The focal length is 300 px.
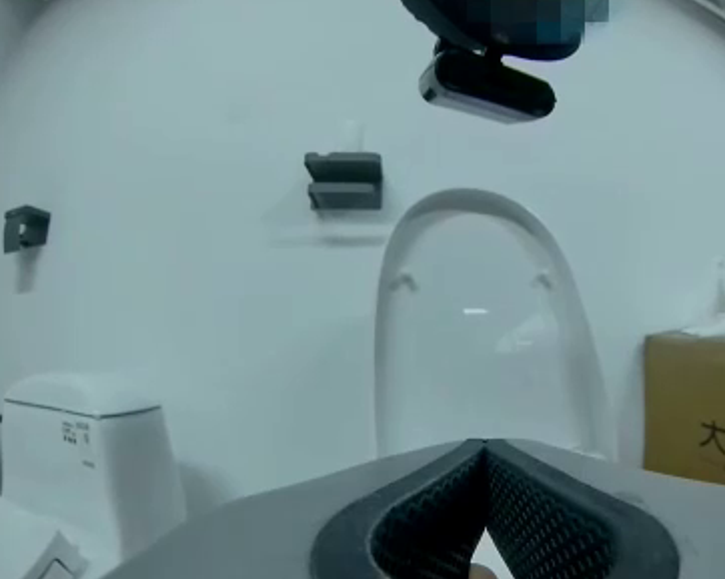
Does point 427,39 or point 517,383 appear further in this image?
point 427,39

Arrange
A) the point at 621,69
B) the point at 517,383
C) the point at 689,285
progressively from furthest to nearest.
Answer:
1. the point at 621,69
2. the point at 689,285
3. the point at 517,383

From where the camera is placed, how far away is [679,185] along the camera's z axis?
61.4 centimetres

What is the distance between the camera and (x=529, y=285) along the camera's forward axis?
1.568 feet

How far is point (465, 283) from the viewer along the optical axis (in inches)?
19.12

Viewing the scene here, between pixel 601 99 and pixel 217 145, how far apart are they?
3.839 feet

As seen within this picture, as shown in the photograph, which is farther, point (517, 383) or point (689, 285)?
point (689, 285)

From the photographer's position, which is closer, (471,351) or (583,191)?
(471,351)

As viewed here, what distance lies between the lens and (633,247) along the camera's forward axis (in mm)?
618

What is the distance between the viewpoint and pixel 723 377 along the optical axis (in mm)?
313

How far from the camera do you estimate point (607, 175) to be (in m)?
0.652

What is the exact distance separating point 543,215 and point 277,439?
849mm

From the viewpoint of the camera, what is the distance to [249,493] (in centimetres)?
68.1

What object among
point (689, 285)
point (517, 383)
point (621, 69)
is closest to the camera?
point (517, 383)

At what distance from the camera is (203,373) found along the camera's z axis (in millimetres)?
724

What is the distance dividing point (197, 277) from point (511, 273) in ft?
2.332

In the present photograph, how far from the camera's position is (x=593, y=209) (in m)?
0.647

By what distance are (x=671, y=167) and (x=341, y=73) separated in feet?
3.681

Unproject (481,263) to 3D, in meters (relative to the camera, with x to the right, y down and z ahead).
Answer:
(0.203, -0.047, 0.495)

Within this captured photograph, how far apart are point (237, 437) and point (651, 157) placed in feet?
4.780

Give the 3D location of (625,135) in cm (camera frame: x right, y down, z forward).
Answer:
(80.0, -52.8, 65.9)

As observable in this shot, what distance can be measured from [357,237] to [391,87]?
0.439m

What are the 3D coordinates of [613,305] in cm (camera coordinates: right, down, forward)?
(65.0, 4.4, 60.8)
